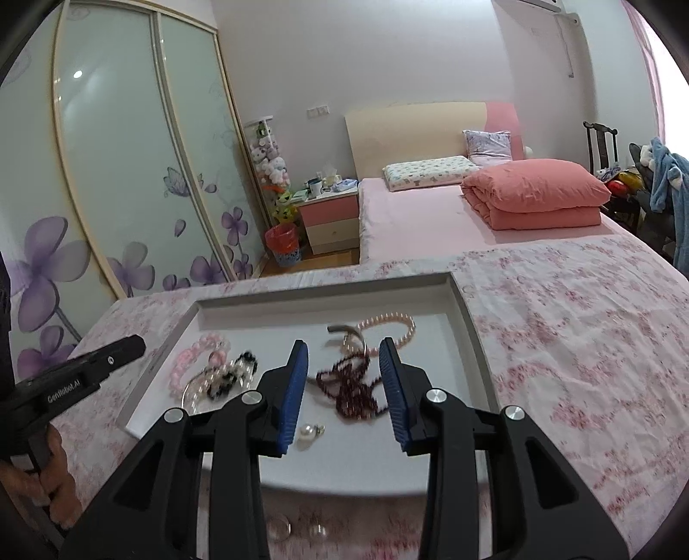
1. Depth to the loose pearl earring at pixel (310, 432), please. Report lengths in centimetres.
Close to 18.1 centimetres.
2. how far away is point (463, 239) from the camera in this shot
Report lengths in centimetres.
The depth is 100.1 centimetres.
3. distance from camera to point (417, 77)? Report lengths in centimetres.
I'd say 160.4 centimetres.
4. Report the depth difference of point (256, 222) with respect to point (495, 228). Report lengths in centimetres.
Around 112.6 centimetres, I think.
5. From the camera, how far is point (192, 396)? Report lengths in centimetres.
Maybe 22.3 centimetres.
